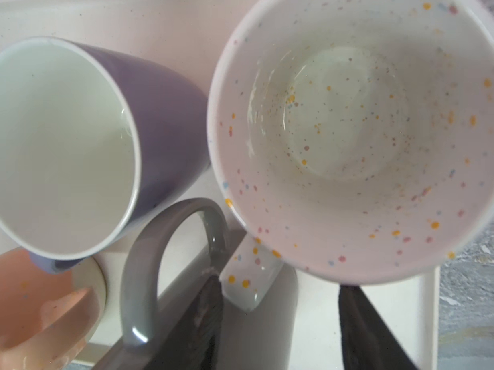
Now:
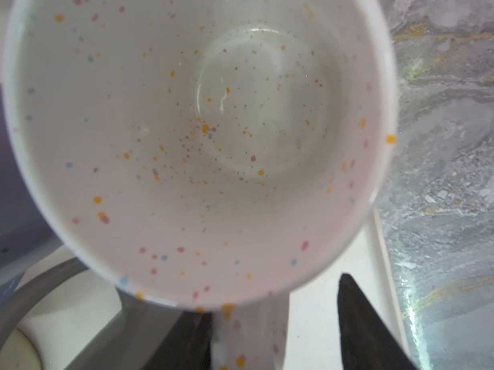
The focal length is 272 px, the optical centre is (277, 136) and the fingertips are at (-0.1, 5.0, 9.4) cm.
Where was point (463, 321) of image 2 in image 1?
[488, 362]
